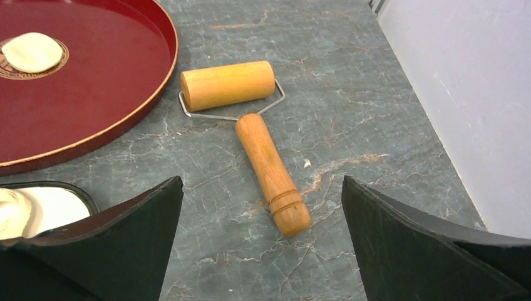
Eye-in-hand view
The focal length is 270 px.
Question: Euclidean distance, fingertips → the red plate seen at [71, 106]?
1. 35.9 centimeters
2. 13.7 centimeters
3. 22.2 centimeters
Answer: 3. 22.2 centimeters

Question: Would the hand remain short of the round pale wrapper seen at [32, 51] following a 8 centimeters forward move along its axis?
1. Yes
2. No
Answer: 1. Yes

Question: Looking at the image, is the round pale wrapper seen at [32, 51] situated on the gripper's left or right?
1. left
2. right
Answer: 1. left

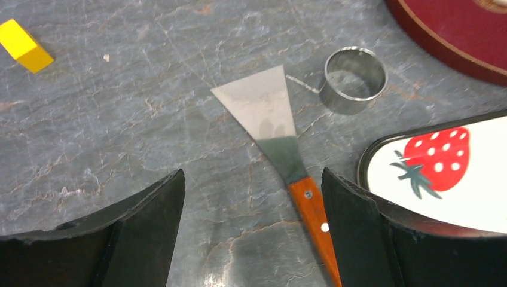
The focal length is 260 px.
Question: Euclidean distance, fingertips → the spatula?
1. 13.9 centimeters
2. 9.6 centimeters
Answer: 1. 13.9 centimeters

